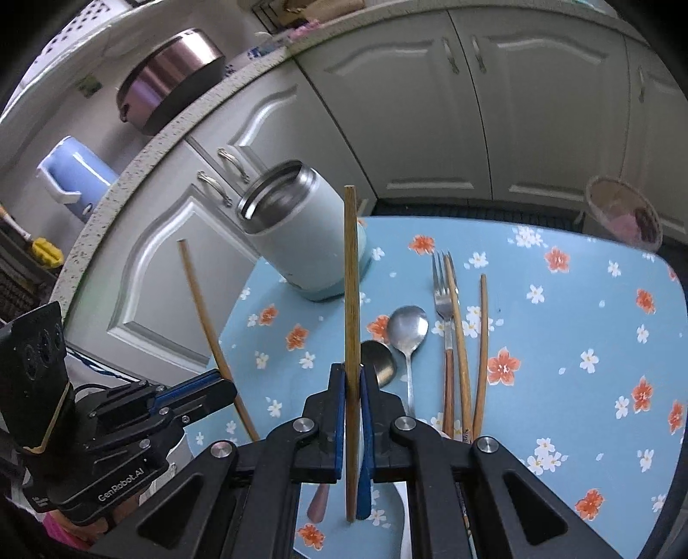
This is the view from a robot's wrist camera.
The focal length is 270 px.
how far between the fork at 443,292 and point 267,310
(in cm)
21.9 centimetres.
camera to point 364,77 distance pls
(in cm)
53.4 centimetres.
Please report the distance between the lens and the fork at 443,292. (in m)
0.234 metres.
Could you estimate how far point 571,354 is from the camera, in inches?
6.3 inches.
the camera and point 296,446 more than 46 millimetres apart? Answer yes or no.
Yes.
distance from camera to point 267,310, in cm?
33.7 centimetres.
